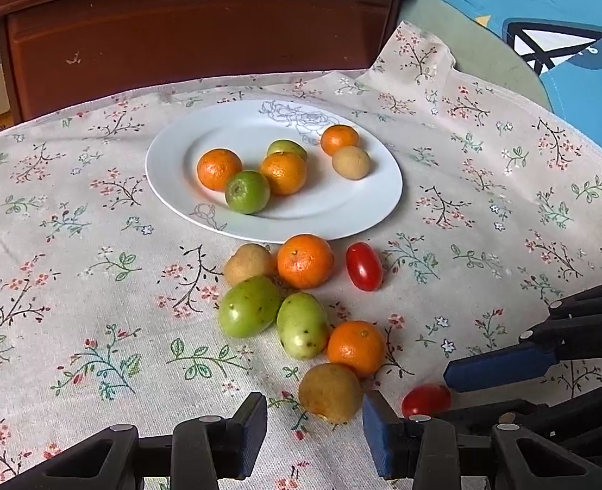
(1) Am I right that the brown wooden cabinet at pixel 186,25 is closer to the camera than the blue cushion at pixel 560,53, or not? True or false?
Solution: False
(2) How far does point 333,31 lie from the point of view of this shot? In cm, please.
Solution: That's 44.1 cm.
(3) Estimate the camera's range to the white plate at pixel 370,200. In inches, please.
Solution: Approximately 11.8 in.
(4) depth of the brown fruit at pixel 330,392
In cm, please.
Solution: Maybe 17.2 cm.
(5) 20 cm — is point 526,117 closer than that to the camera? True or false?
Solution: False
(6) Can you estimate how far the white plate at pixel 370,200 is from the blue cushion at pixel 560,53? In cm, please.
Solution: Straight line: 24.9 cm.
